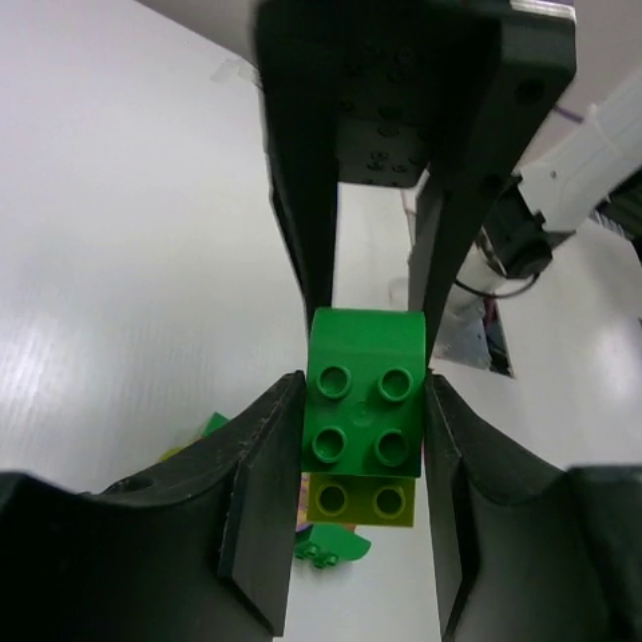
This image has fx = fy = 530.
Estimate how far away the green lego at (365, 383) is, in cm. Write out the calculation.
Actual size ≈ 4.5 cm
Opposite edges: (360, 475), (369, 311)
Size in the image = √((369 − 360)² + (475 − 311)²) = 164 px
Distance = focal length × actual size / size in the image = 530 × 4.5 / 164 = 14.5 cm
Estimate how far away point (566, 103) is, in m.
0.747
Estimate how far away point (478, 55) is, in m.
0.142
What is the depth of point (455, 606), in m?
0.080
